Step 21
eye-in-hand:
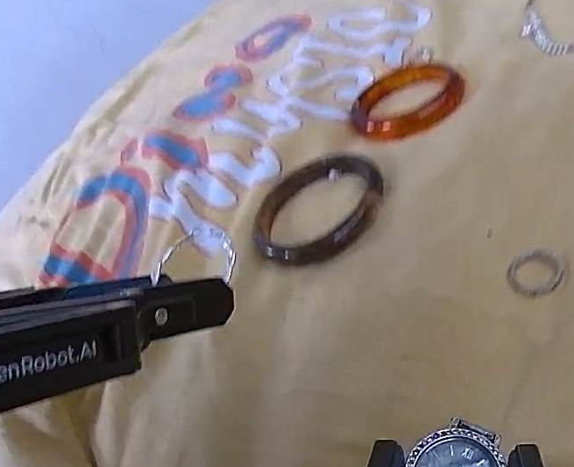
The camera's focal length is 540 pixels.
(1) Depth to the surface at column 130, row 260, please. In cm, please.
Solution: 35.3cm
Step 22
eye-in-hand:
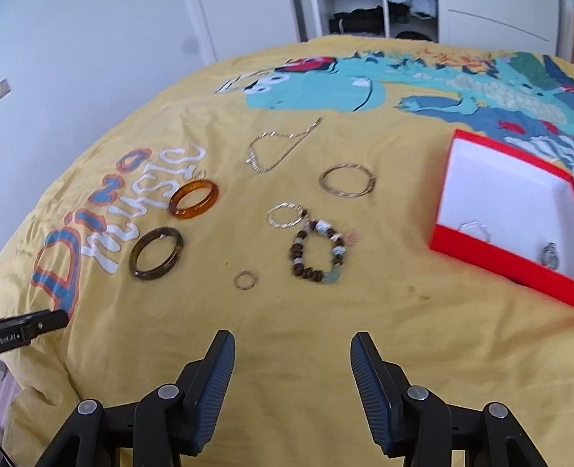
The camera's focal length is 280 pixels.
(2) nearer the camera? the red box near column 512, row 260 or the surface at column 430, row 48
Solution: the red box near column 512, row 260
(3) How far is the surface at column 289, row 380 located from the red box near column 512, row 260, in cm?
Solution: 22.5cm
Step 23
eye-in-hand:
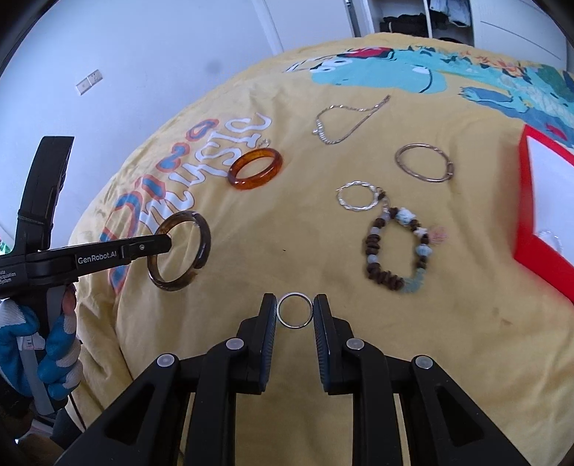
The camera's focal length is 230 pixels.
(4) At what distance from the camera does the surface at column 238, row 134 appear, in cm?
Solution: 35.8cm
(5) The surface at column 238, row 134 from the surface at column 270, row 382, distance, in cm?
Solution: 35.9cm
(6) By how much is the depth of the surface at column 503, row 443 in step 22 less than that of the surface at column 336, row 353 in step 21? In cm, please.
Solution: 17.8cm
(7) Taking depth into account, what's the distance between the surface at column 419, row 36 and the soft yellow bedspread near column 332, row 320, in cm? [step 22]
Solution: 206.8cm
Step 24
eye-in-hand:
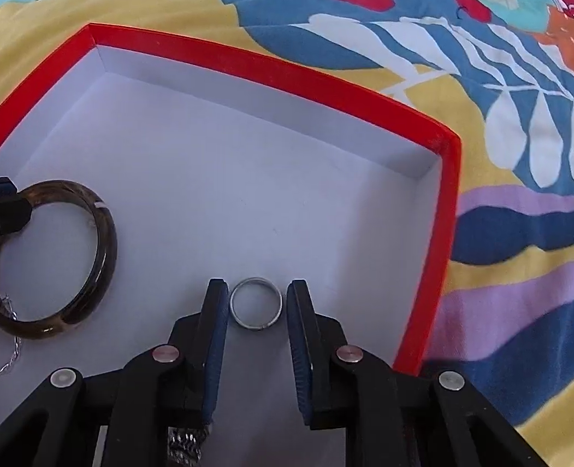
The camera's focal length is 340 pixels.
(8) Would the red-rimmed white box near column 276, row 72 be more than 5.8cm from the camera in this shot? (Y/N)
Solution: Y
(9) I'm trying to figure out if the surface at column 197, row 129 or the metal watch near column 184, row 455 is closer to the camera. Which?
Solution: the metal watch near column 184, row 455
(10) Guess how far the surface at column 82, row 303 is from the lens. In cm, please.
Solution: 10.9cm
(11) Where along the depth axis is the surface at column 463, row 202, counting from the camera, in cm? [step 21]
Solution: 24.2cm
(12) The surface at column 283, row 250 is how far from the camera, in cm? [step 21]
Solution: 27.6cm
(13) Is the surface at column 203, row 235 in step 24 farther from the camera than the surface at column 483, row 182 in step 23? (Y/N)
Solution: N
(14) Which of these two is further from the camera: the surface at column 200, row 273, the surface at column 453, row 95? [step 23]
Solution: the surface at column 453, row 95
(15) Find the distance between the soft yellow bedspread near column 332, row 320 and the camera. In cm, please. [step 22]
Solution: 22.6cm
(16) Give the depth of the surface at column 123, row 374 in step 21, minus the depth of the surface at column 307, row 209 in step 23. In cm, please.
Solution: -8.4cm
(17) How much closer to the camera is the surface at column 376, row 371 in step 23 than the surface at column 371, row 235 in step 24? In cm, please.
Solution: 8.3cm
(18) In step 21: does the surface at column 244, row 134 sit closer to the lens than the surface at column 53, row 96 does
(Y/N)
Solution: Y
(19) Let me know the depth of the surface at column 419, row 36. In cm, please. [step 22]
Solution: 143.8cm
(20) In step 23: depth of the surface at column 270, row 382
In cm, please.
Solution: 13.4cm
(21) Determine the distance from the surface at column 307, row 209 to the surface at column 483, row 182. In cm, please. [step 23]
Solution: 19.5cm
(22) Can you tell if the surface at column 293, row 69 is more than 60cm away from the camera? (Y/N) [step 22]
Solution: Y
